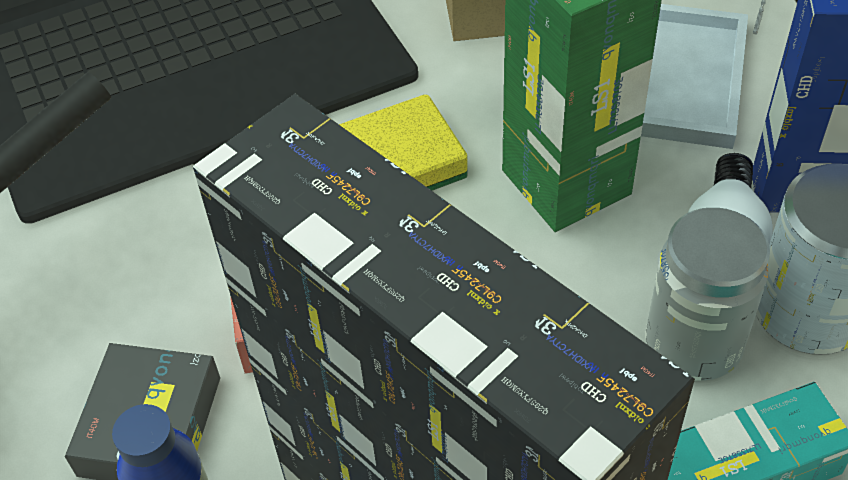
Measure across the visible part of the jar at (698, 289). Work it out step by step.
Actual size ≈ 6.2 cm
Edge pixels: (656, 276), (757, 308)
Size in the image = √((757 - 656)² + (308 - 276)²) = 106 px
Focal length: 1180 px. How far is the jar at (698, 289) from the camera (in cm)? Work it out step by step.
Distance = focal length × actual size / size in the image = 1180 × 6.2 / 106 = 69.0 cm
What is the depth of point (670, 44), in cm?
94.2
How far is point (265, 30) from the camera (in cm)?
95.7
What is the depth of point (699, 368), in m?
0.737
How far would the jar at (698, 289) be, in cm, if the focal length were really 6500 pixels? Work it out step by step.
Distance = focal length × actual size / size in the image = 6500 × 6.2 / 106 = 380.2 cm
